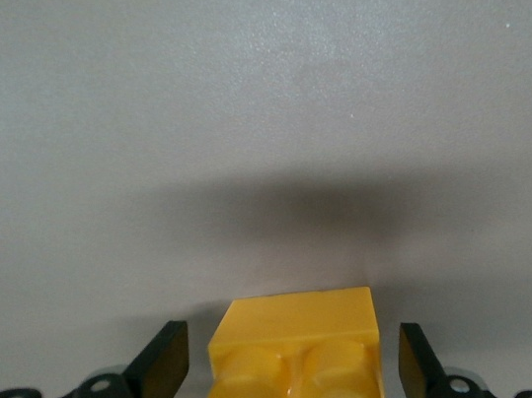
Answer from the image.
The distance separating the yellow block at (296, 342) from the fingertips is 31 millimeters.
